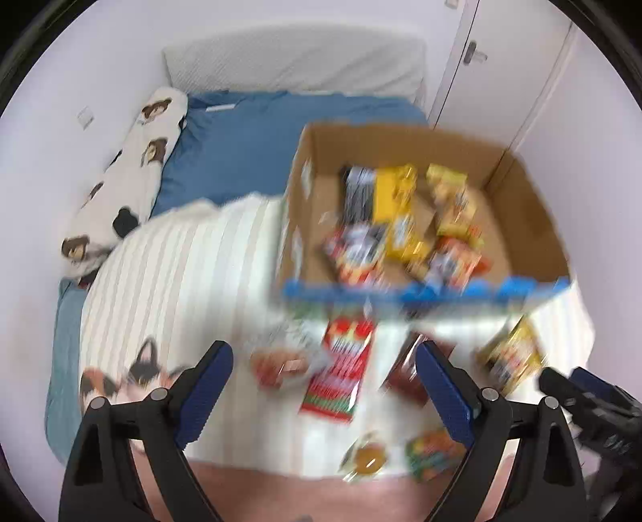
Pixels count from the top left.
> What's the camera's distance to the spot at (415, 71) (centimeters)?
103
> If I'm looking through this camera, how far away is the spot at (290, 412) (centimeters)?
26
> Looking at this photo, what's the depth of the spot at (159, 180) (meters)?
0.82
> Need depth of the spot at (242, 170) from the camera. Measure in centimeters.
87
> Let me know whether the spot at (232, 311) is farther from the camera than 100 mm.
Yes
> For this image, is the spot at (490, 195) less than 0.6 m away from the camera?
Yes
